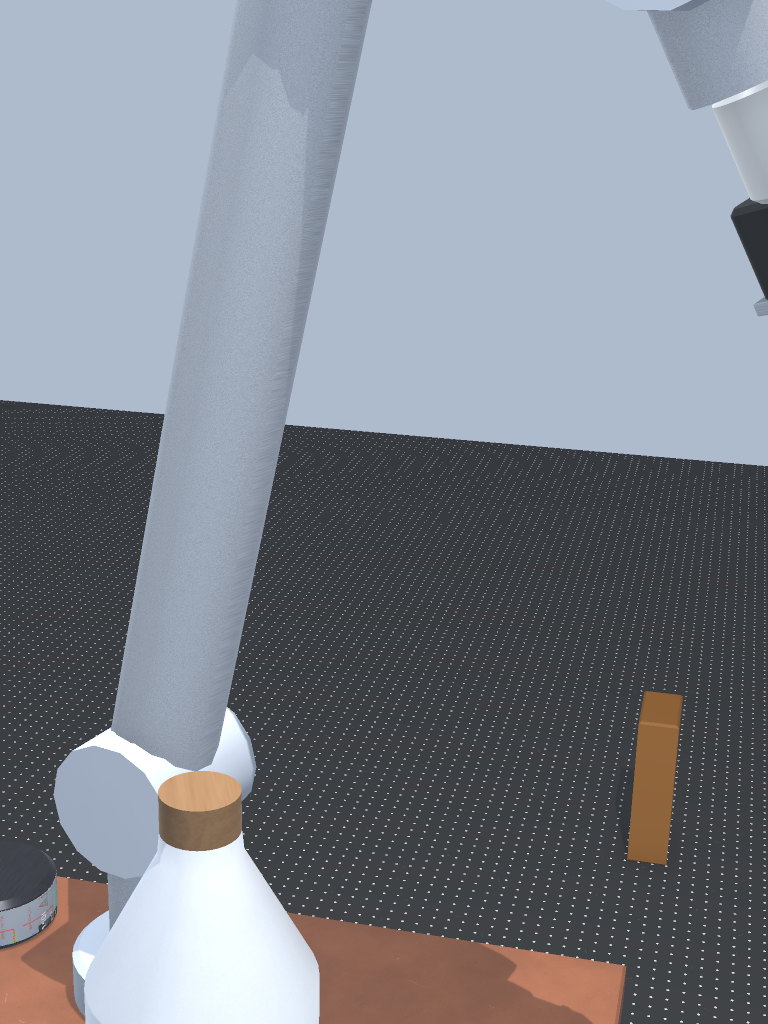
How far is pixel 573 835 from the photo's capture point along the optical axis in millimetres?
2779

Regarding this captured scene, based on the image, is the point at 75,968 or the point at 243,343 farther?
the point at 75,968

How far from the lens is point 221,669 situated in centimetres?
84.4

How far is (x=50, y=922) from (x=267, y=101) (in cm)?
57.1

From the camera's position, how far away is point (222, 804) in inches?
21.25

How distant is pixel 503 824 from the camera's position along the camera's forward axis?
9.221 ft

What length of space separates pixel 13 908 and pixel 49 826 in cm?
186.1

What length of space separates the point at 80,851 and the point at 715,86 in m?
0.560

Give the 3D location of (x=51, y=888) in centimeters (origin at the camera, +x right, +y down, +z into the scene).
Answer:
(-21.8, 24.7, 99.7)

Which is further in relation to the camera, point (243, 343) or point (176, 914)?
point (243, 343)

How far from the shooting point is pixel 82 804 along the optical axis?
0.869 metres

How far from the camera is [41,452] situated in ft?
16.546

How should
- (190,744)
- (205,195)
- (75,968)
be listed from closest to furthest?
(205,195), (190,744), (75,968)

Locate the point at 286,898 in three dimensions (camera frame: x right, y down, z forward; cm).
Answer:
(-16.4, 65.0, 256.1)

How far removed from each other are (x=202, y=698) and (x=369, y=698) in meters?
2.484

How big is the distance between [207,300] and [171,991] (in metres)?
0.347

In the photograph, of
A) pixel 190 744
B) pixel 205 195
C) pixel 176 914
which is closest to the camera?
pixel 176 914

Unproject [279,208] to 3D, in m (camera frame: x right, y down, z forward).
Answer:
(-0.050, -0.145, 0.726)

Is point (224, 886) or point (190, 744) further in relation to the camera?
point (190, 744)

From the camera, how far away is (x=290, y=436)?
5.304m

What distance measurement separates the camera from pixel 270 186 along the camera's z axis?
72.1 cm

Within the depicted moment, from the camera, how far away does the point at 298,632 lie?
11.968 ft

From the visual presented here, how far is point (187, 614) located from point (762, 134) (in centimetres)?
39.8
